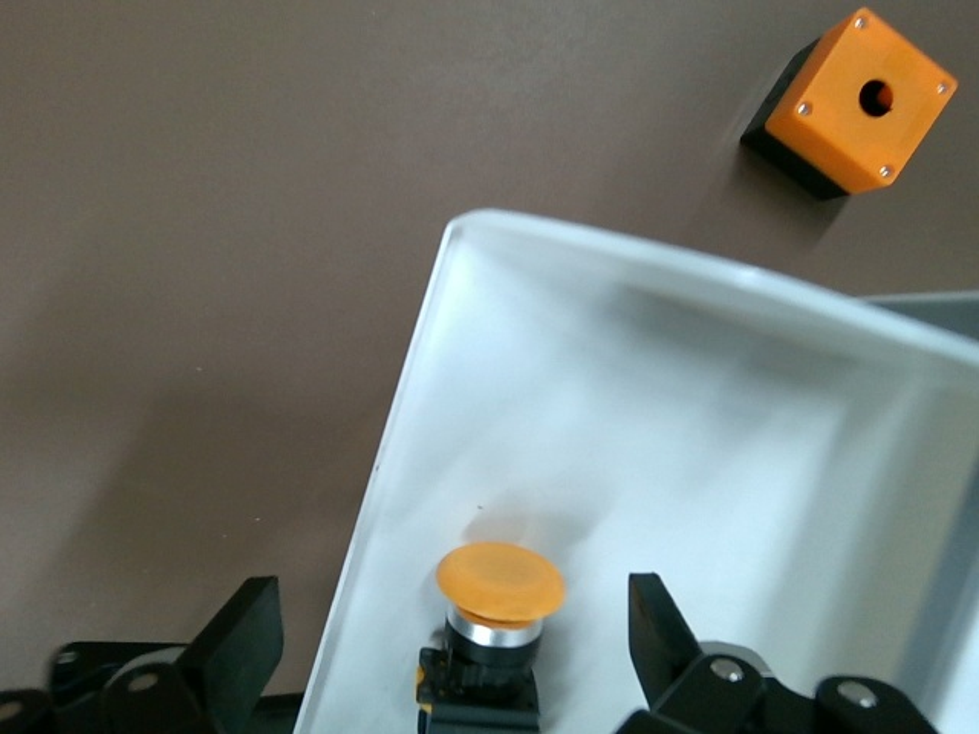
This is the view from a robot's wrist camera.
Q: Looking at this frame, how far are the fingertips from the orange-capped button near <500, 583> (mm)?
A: Approx. 14 millimetres
